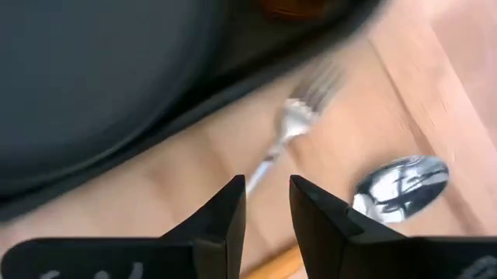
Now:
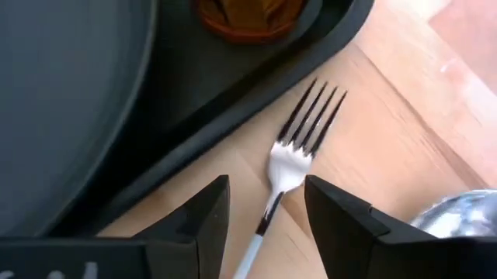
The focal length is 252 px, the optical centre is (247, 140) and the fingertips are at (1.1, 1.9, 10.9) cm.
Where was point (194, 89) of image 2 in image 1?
[235, 50]
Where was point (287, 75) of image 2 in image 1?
[305, 53]
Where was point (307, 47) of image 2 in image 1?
[324, 33]
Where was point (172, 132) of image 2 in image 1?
[210, 83]
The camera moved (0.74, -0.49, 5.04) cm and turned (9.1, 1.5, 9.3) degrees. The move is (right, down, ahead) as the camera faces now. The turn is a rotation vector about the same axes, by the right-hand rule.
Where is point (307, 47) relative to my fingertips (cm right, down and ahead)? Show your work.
Same point in image 1: (324, 33)
Lens distortion: small
Corrected for the turn = (324, 33) rotated by (-9.1, -1.5, -9.3) degrees = (299, 68)
Parallax in y = 68 - 47 = 21 px
Pixels from centre = 68 - 140 = -72 px
Depth = (focal length * move down - pixels from centre * move ahead) / parallax = (252 * (-0.49) - (-72) * 5.04) / 21 = (-123.48 - (-362.88)) / 21 = 239.4 / 21 = 11.4 cm
Right of the camera = (x - centre x) * depth / focal length = (307 - 247) * 11.4 / 252 = 2.7 cm
Down from the camera = (y - centre y) * depth / focal length = (47 - 140) * 11.4 / 252 = -4.2 cm
Offset = (right, down, depth) - fingertips = (2.7, -4.2, 11.4) - (1.1, 1.9, 10.9) = (1.6, -6.1, 0.5) cm
Between the fingers? no
